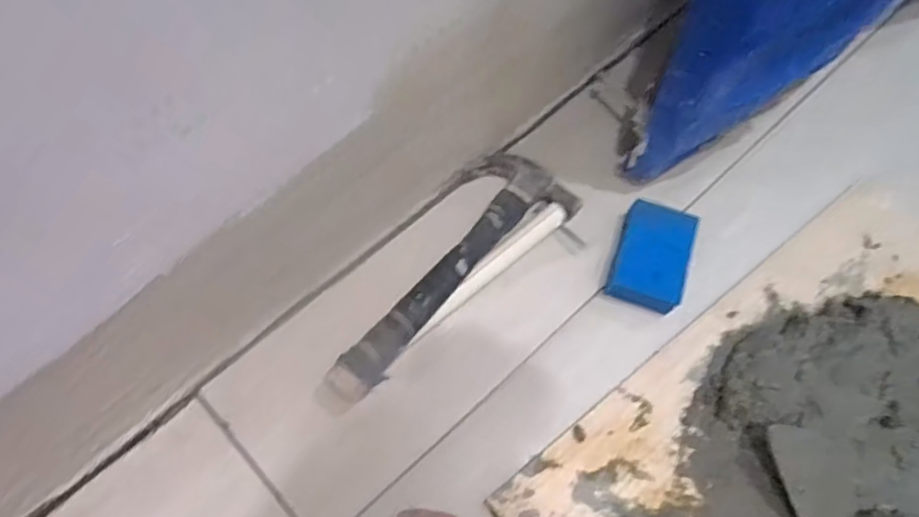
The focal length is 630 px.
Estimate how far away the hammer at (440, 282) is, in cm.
65.0
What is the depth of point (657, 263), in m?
0.658
